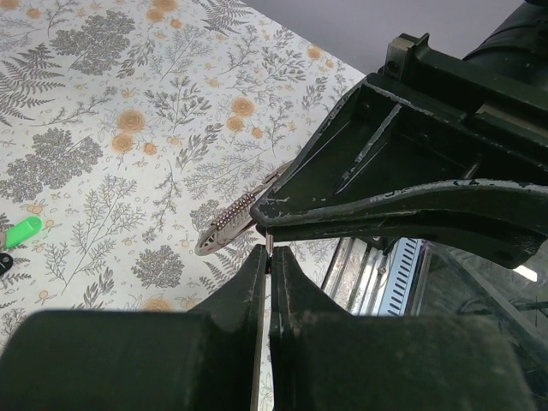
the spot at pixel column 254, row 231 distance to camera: 49 cm
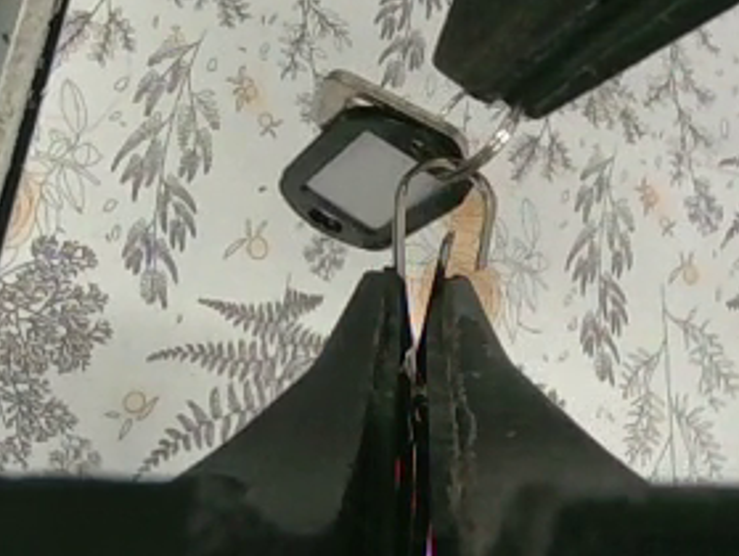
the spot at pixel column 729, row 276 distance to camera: 50 cm
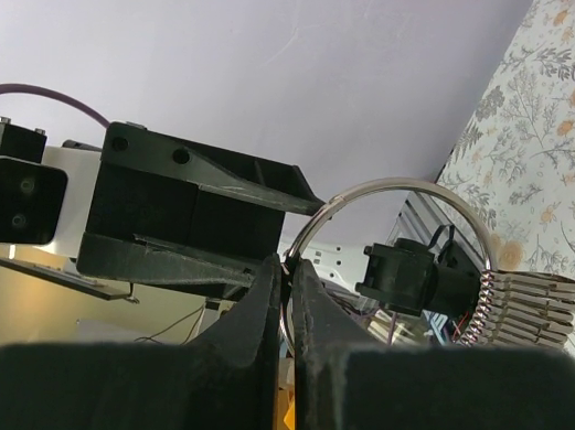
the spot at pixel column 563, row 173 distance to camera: 47 cm
